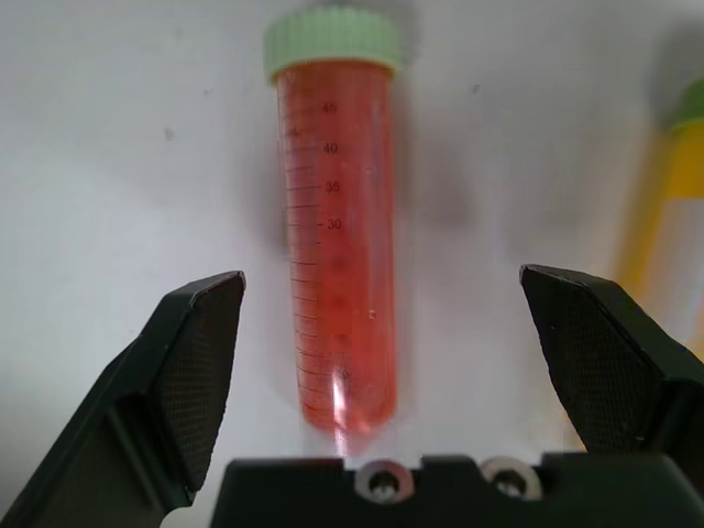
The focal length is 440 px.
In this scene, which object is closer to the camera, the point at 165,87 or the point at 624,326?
the point at 624,326

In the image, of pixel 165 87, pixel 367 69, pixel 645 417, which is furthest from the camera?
pixel 165 87

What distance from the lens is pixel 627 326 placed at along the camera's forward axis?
0.228ft

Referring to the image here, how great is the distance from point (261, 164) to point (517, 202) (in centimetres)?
7.6

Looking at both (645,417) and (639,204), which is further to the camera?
(639,204)

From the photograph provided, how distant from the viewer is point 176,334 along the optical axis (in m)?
0.070

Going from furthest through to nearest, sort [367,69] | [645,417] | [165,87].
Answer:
[165,87]
[367,69]
[645,417]

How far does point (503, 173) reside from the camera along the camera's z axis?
0.410ft

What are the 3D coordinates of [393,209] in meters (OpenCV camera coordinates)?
(0.013, -0.016, 0.129)

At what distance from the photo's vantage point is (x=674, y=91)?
119mm

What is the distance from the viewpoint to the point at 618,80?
0.393ft

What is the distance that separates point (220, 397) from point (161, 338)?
0.072ft

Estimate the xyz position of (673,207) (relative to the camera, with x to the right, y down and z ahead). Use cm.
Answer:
(9.2, -1.6, 12.2)

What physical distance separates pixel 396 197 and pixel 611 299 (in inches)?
2.62

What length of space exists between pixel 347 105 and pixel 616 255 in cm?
8.9

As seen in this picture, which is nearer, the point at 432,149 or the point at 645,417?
the point at 645,417

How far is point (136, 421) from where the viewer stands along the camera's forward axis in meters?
0.062

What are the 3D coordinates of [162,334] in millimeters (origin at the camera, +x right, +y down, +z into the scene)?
(-30, 12, 70)

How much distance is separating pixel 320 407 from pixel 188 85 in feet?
0.330

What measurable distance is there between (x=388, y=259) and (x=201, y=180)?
0.062 meters

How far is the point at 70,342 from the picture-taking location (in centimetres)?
14.3

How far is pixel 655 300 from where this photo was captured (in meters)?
0.124

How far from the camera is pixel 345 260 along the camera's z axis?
110mm
